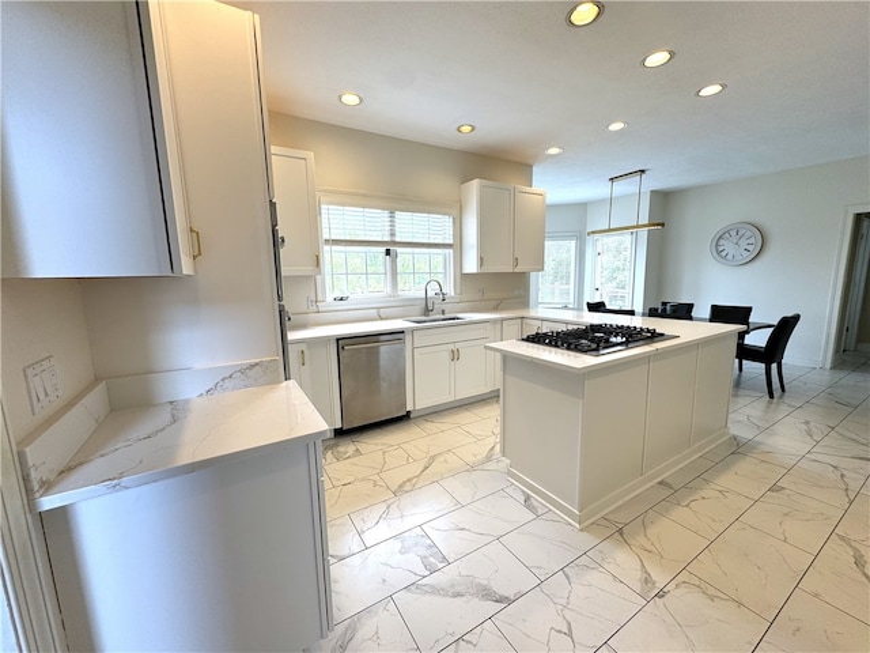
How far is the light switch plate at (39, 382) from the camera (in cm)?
95.2
